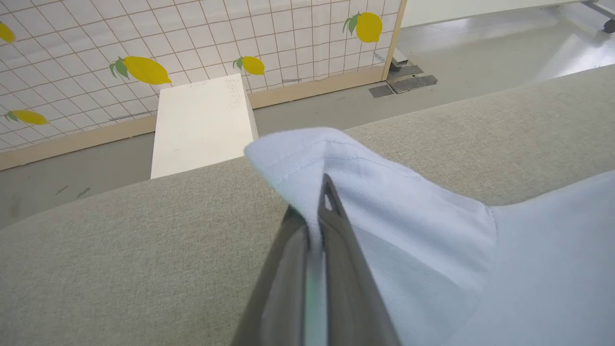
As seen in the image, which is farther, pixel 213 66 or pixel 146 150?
pixel 146 150

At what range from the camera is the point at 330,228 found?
0.075 m

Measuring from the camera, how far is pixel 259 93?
0.732 meters

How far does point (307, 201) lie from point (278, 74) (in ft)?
2.212

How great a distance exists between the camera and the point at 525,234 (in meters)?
0.173

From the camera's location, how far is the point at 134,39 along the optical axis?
511 mm

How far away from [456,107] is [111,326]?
0.388 meters

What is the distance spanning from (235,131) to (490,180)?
478 millimetres

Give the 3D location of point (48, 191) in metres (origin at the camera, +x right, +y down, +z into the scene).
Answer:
(-0.760, 0.080, 0.654)

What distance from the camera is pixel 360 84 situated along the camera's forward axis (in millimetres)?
810

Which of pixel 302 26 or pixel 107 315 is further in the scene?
pixel 302 26

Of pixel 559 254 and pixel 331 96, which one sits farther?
pixel 331 96

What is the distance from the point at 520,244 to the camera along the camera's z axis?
0.169 m

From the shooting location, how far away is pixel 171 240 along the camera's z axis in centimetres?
19.1

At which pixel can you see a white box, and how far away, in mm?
(199,120), 566 mm

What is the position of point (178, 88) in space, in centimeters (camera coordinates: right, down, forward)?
(-34.7, -20.8, 63.6)

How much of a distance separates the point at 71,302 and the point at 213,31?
570 millimetres

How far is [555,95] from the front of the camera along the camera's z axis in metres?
0.276
